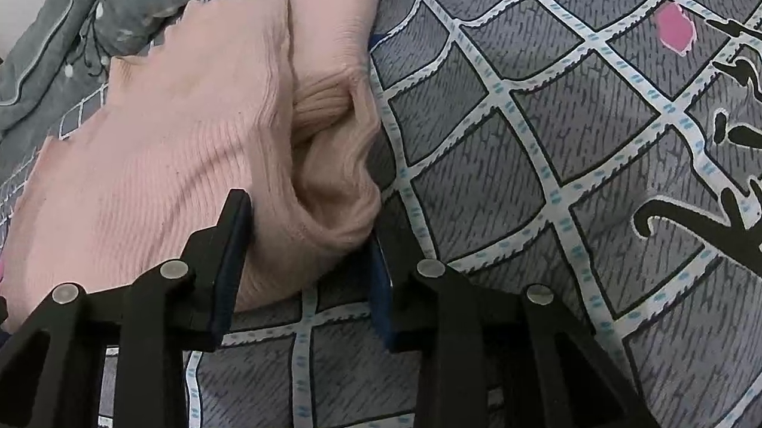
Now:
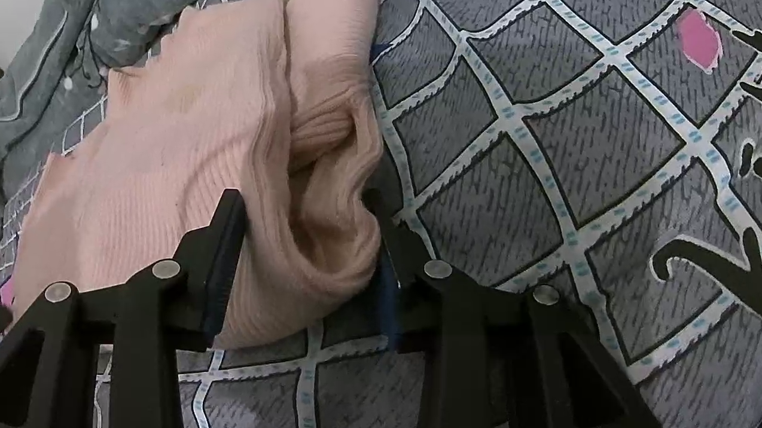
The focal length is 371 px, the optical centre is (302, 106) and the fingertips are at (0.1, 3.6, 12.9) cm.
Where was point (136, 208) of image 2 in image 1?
[135, 190]
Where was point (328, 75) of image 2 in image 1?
[329, 59]
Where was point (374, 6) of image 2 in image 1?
[374, 0]
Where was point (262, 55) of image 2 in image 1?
[266, 43]
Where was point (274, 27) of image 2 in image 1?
[278, 18]
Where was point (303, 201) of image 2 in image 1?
[303, 170]
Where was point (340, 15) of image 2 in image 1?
[341, 8]
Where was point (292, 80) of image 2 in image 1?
[295, 63]
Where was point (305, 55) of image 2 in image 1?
[308, 41]
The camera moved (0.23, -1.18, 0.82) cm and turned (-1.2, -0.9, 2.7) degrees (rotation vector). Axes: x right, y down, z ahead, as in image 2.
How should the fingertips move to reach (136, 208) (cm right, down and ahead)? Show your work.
In image 1: (135, 190)
Lens distortion: too large to triangulate
Estimated depth ≈ 15.5 cm
Right of the camera ≈ -7.7 cm
Down from the camera ≈ 4.7 cm
Offset = (right, down, depth) - fingertips = (-7.7, 4.7, 15.5) - (0.1, 3.6, 12.9) = (-7.8, 1.1, 2.6) cm
Is that point where the fingertips would close? no
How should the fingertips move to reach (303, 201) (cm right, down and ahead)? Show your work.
In image 1: (303, 170)
Lens distortion: small
Without the rotation = (303, 170) rotated by (1.2, 0.9, -2.7) degrees = (312, 162)
Shift in y = 162 - 201 = -39 px
Pixels from centre = 162 - 106 = 56 px
Depth = (focal length · move down - pixels from centre · move ahead) / shift = (371 · (-1.18) - 56 · 0.82) / (-39) = (-437.78 - 45.92) / (-39) = -483.7 / (-39) = 12.4 cm
Right of the camera = (x - centre x) · depth / focal length = (303 - 302) · 12.4 / 371 = 0.0 cm
Down from the camera = (y - centre y) · depth / focal length = (201 - 106) · 12.4 / 371 = 3.2 cm
Offset = (right, down, depth) - fingertips = (0.0, 3.2, 12.4) - (0.1, 3.6, 12.9) = (-0.1, -0.4, -0.5) cm
Is that point where the fingertips would close? yes
